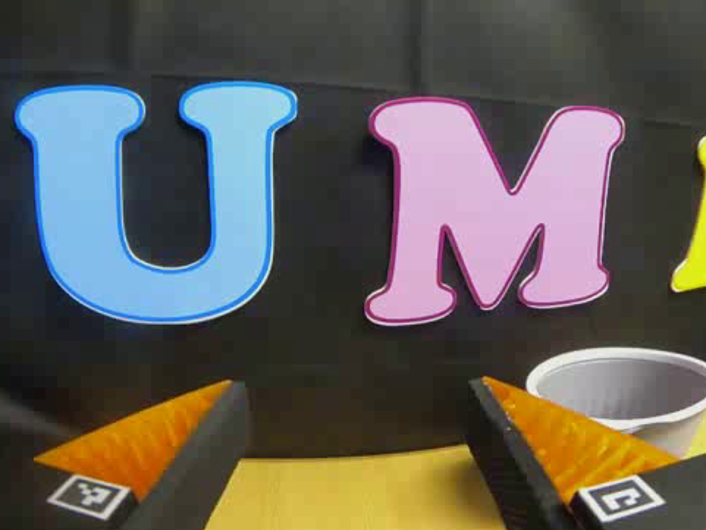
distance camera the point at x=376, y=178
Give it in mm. 513 millimetres.
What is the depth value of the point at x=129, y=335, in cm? 51.8 centimetres.
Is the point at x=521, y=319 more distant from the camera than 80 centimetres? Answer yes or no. No.
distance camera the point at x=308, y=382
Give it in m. 0.583 metres.
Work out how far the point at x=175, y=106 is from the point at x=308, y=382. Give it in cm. 40.5 centimetres.
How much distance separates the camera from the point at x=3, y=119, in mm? 414 millimetres.
